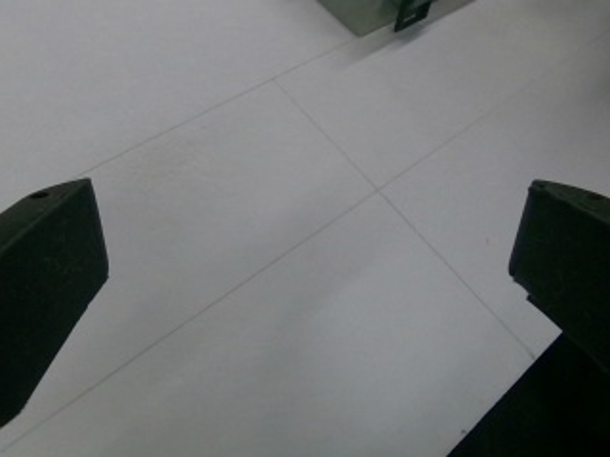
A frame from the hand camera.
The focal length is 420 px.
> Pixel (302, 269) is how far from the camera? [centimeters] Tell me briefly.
19.5 cm, roughly.
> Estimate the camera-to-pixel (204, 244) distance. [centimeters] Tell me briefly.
Around 19.3 cm.
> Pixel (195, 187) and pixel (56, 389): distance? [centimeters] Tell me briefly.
I get 10.6 cm.
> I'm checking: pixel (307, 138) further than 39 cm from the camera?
no
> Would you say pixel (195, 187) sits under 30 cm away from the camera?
yes
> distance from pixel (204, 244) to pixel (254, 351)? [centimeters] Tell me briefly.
It comes to 5.4 cm.
